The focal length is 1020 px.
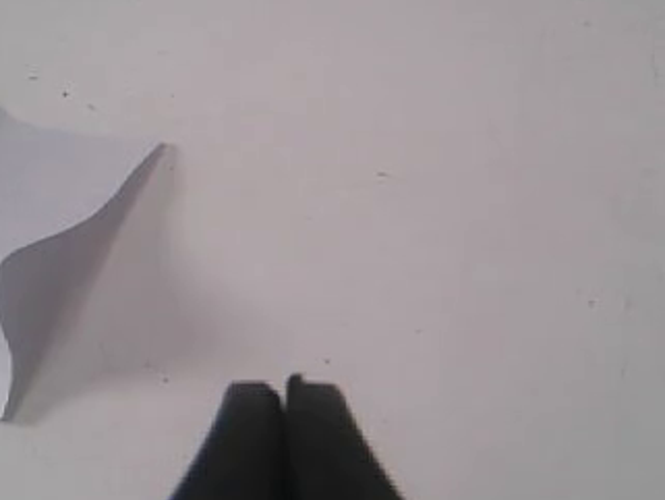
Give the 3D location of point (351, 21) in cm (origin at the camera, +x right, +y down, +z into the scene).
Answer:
(0.7, -9.1, 40.1)

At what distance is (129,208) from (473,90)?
0.14m

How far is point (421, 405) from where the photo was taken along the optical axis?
0.917 ft

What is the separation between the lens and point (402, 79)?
0.38m

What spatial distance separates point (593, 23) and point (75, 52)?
203mm

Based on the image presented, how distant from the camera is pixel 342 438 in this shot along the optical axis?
10.3 centimetres

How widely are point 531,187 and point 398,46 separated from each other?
8.7 centimetres

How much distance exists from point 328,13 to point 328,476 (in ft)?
1.08

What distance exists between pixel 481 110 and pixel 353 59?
0.05m

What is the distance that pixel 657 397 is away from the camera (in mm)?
285

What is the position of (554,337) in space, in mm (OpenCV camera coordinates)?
(63, 24, 298)

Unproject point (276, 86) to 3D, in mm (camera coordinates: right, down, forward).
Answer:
(-21, -60, 371)

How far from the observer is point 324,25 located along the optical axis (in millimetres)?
399

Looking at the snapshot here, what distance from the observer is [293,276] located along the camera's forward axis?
0.31 m

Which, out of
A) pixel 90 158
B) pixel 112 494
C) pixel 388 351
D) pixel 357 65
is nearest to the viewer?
pixel 112 494

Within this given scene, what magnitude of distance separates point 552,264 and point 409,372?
2.43 inches

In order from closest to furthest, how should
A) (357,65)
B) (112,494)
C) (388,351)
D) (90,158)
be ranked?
(112,494) < (388,351) < (90,158) < (357,65)

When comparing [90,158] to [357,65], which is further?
[357,65]

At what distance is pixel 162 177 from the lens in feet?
1.10

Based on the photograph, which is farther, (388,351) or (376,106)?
(376,106)

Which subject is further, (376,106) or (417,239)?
(376,106)

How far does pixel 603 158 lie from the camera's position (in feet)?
1.15

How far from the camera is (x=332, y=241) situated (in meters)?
0.32
